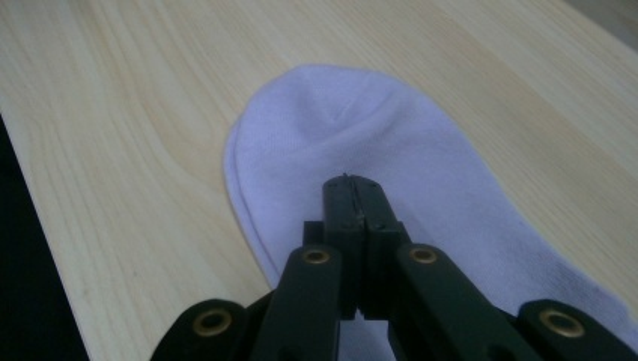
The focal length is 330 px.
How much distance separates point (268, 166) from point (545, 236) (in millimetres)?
101

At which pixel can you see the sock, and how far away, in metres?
(339, 119), 0.111 metres

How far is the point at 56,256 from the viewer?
11.0cm

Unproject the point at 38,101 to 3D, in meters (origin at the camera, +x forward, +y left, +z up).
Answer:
(0.135, 0.116, 0.033)

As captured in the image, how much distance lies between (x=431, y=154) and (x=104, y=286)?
0.407ft

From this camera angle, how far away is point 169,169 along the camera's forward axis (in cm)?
12.4

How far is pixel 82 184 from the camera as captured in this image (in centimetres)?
12.1

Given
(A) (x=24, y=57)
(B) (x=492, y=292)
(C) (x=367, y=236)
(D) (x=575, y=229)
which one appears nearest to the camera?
(C) (x=367, y=236)

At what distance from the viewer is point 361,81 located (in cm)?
12.3

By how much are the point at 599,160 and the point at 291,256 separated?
0.135 meters

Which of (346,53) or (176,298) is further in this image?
(346,53)

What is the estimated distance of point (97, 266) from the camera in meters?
0.109

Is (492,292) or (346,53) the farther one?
(346,53)

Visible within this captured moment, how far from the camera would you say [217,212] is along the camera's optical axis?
0.118m

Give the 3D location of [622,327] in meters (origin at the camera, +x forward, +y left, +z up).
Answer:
(0.089, -0.083, -0.040)

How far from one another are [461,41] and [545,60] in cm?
3.9

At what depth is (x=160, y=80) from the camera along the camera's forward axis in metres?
0.140

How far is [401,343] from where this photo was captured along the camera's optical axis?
6.5cm
